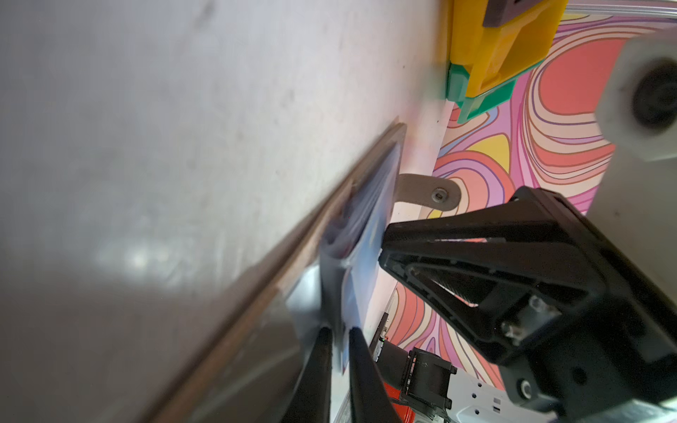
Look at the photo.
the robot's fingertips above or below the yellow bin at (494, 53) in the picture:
below
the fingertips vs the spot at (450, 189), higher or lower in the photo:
lower
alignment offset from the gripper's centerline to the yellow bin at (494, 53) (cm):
10.8 right, then 10.4 up
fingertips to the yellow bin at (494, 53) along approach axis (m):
0.127
